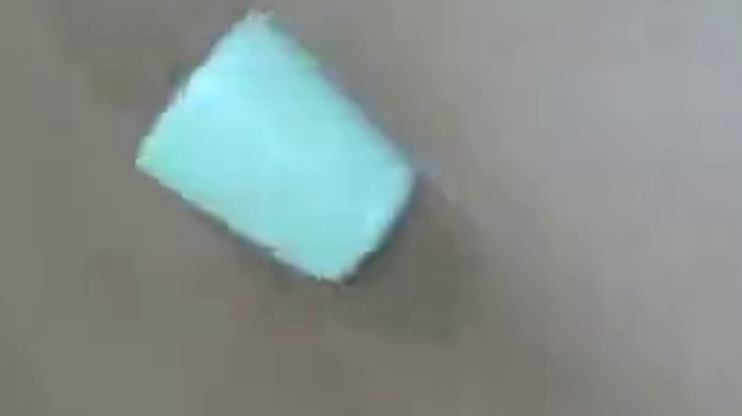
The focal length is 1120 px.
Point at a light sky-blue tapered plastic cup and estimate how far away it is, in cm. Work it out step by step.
Pixel: (258, 140)
Edge pixels: (187, 82), (391, 228)
Span in the image = √((391 − 187)² + (228 − 82)²) = 251 px
Real span ≈ 8.7 cm
Depth = focal length × real span ÷ span in the image = 1120 × 8.7 ÷ 251 = 38.8 cm
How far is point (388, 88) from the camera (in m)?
0.44
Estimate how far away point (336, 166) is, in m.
0.40
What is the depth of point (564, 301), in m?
0.45
